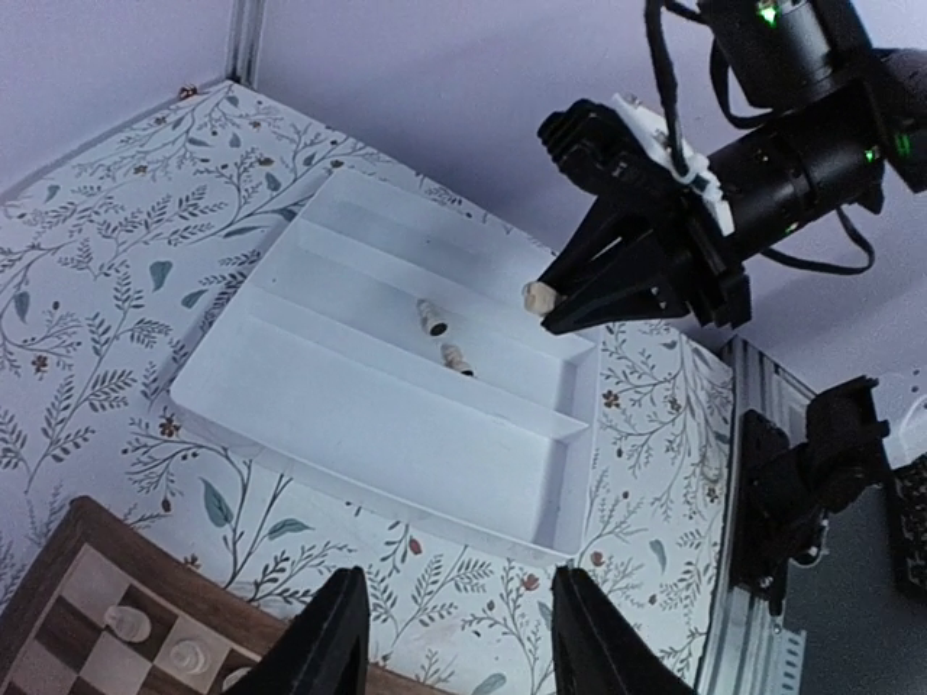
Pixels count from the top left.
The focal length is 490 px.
Operator: Work out how much the end effector should move sideways and vertically to point at the checkered wooden board located at 107,662. (in metres)
Robot: Move 0.172 metres to the left and 0.125 metres down to align with the checkered wooden board located at 107,662.
Operator: Lateral offset, tool tip to the white tray located at 316,368 (metres)?
Robot: Approximately 0.100 metres to the left.
Operator: Approach-axis distance from fingertips to the checkered wooden board located at 107,662, please. (in metres)
Robot: Roughly 0.017 metres.
Operator: Determine if the end effector, advanced 0.4 metres along its pointing direction, would still be short of the white tray located at 316,368. True or false?
Robot: false
